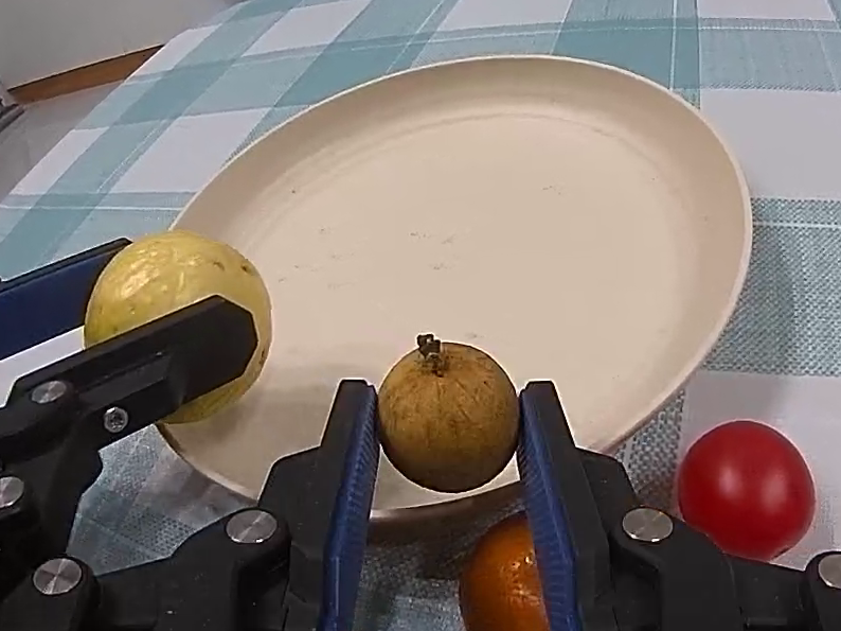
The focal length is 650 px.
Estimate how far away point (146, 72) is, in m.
0.468
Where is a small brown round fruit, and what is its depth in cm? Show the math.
Location: (448, 430)
Edges: (426, 489), (469, 346)
Size in pixels = √((469 − 426)² + (489 − 346)²) = 149 px
Physical size ≈ 2.7 cm
Distance = focal length × physical size / size in pixels = 650 × 2.7 / 149 = 11.8 cm
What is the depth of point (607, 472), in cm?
9.3
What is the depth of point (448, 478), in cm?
11.0
